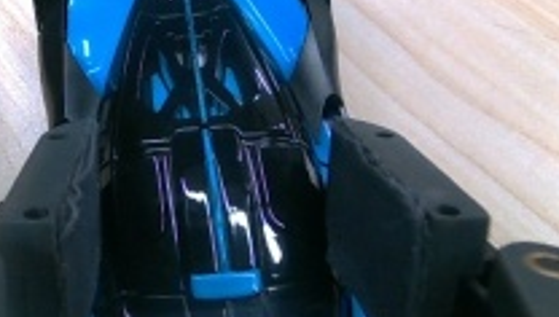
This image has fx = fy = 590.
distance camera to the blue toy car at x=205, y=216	8.8 cm
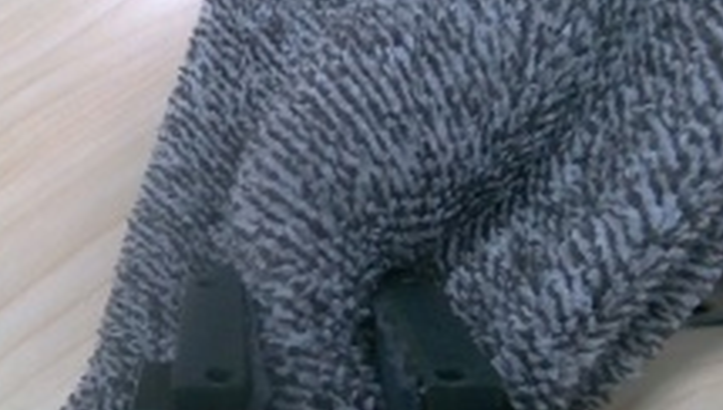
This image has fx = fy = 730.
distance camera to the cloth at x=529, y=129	10.6 cm
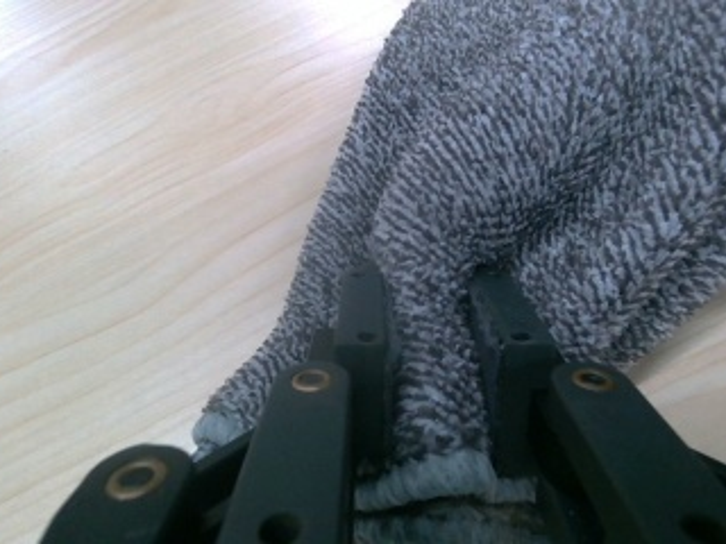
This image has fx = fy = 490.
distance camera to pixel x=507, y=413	7.6 cm
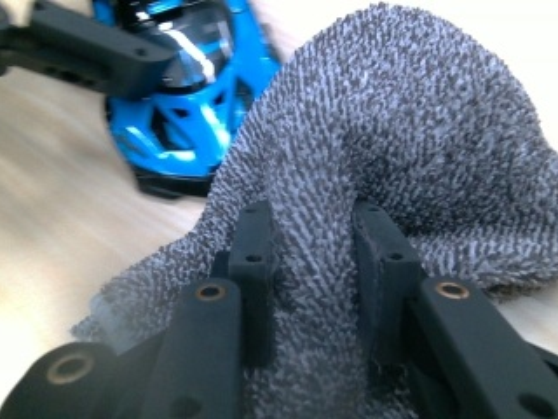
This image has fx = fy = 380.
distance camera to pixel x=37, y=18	9.9 cm
